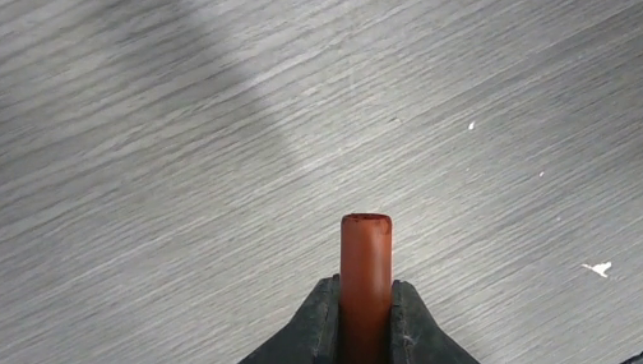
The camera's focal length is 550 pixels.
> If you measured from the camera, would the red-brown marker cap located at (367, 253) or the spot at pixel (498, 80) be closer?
The red-brown marker cap located at (367, 253) is closer to the camera.
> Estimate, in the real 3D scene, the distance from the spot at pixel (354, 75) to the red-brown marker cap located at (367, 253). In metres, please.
They're about 0.083 metres apart.
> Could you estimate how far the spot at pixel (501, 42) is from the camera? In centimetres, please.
About 18.9 centimetres from the camera.
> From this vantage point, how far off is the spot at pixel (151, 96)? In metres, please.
I'd say 0.168 metres.
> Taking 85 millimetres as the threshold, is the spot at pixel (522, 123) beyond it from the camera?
yes
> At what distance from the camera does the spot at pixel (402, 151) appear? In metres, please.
Depth: 0.200 metres.
